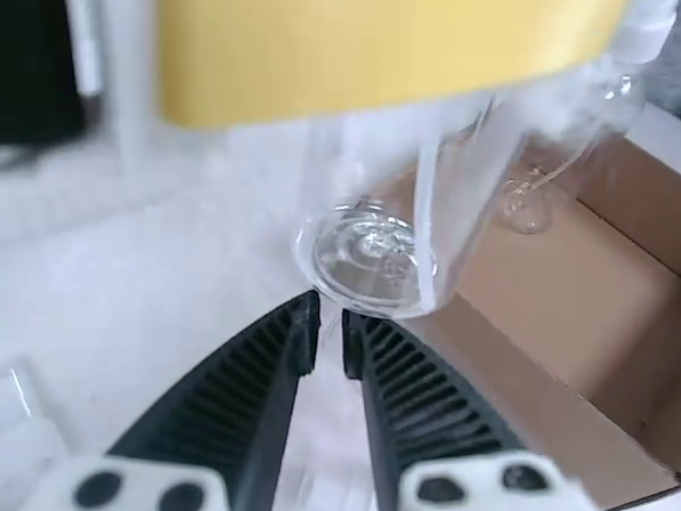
Estimate how far from the lens point (549,211) is. (Unit: centimetres) Answer: About 32.9 cm
Give me the range from the camera to point (229,199). (Unit: centimetres) Answer: About 29.3 cm
By how much does the camera's distance to point (625,275) exceed its distance to point (142,282)? (Unit: centimetres) Answer: About 6.7 cm
